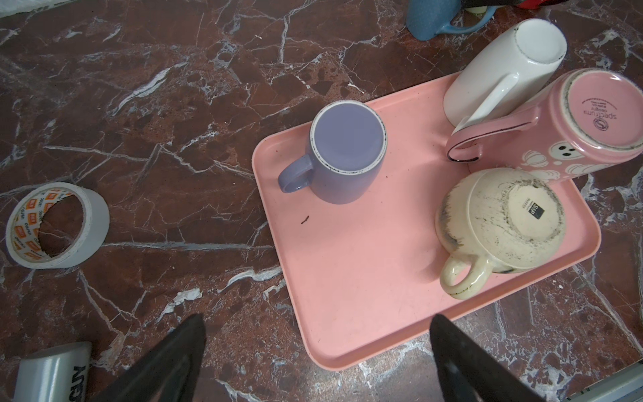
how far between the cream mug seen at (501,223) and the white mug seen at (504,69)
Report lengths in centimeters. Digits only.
15.2

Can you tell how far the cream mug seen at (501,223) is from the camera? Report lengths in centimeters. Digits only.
19.9

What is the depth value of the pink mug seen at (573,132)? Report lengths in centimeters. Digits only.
18.7

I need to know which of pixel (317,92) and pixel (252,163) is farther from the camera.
pixel (317,92)

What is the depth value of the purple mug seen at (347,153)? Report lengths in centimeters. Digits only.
21.1

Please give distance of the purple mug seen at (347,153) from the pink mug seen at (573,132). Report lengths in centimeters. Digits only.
18.7

